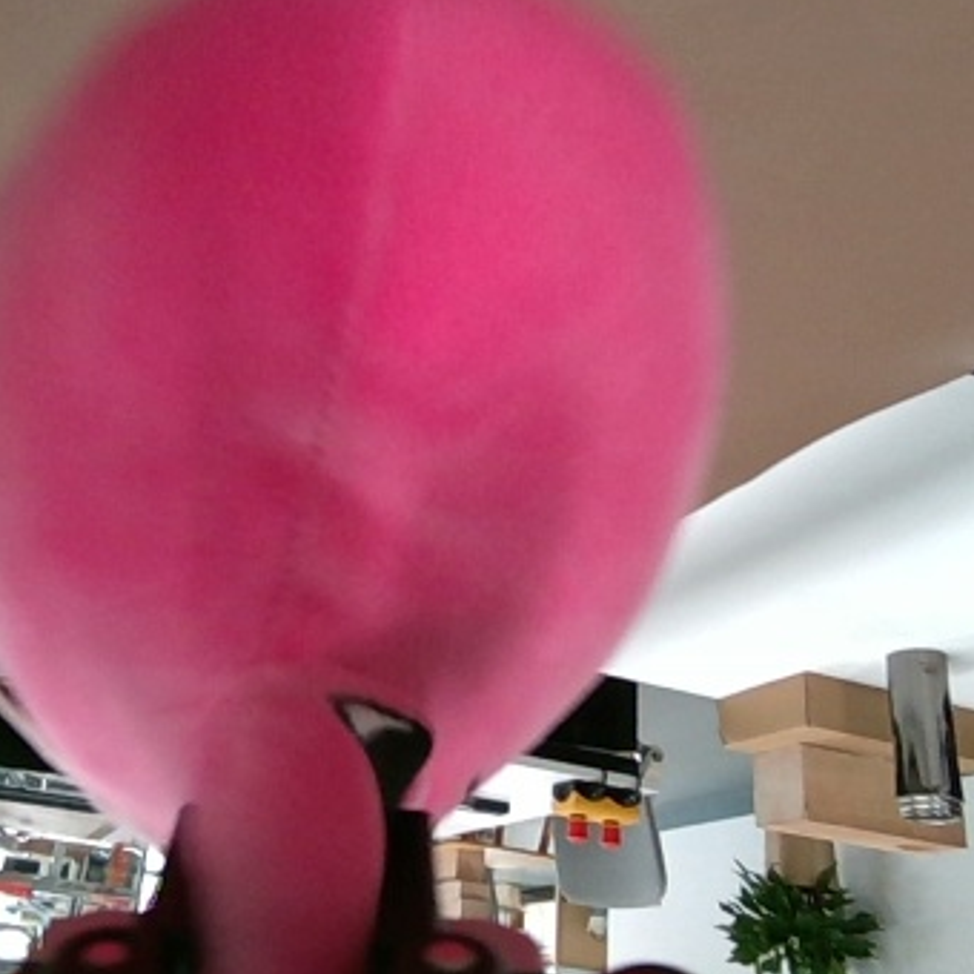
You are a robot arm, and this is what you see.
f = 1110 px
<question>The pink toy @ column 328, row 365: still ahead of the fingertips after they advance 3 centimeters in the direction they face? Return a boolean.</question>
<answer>false</answer>
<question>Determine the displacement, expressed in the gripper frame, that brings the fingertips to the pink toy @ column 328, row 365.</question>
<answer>0.4 centimeters right, 8.3 centimeters up and 1.2 centimeters forward</answer>
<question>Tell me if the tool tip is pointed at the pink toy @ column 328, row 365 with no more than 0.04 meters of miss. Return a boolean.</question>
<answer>false</answer>
